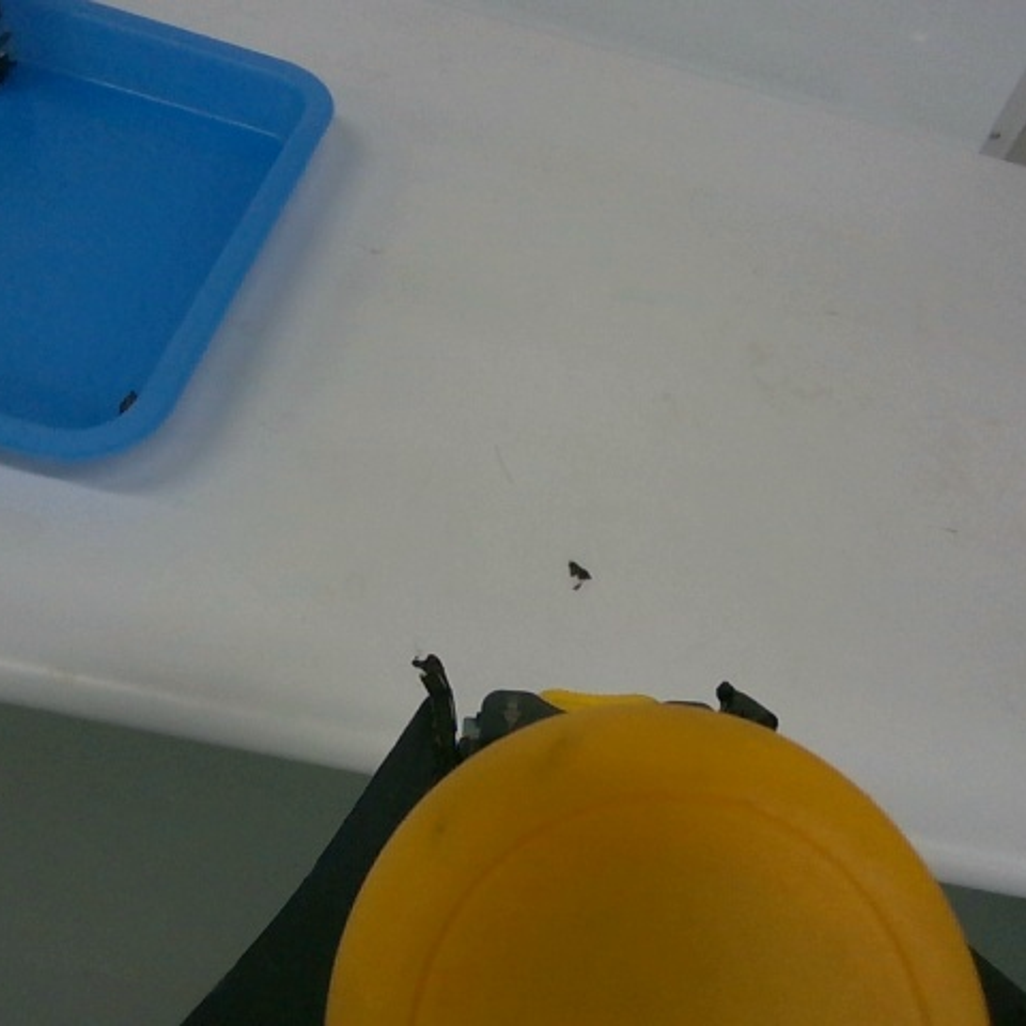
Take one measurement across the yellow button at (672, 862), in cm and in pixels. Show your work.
Real span ~ 4.3 cm
Opposite edges: (377, 862), (922, 862)
Span in pixels = 922 - 377 = 545 px
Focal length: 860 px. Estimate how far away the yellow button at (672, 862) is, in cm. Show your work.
Distance from the camera = focal length * real span / span in pixels = 860 * 4.3 / 545 = 6.8 cm
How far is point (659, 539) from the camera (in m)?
0.36
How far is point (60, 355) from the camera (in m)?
0.34
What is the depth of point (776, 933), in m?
0.06
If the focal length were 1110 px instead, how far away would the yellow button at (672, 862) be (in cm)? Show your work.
Distance from the camera = focal length * real span / span in pixels = 1110 * 4.3 / 545 = 8.8 cm
